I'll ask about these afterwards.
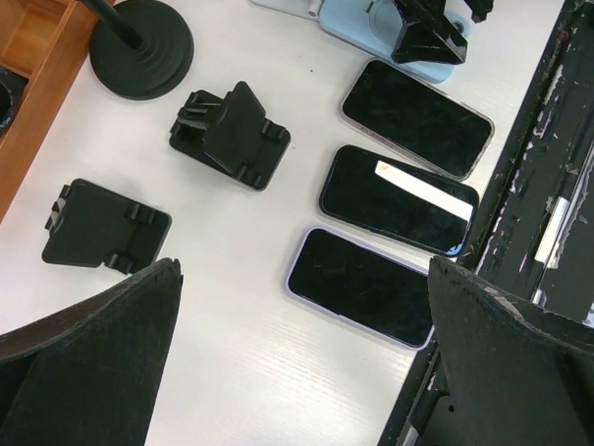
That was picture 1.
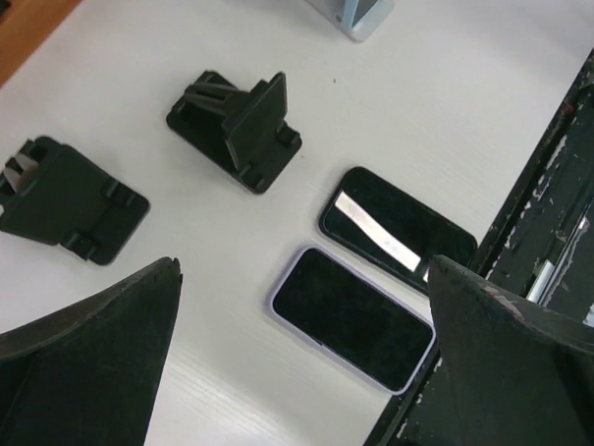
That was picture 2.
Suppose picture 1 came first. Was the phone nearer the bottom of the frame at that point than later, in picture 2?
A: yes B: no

B

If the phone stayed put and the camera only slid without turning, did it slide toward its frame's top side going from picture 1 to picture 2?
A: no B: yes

B

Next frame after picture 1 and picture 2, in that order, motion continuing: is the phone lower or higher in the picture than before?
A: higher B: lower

B

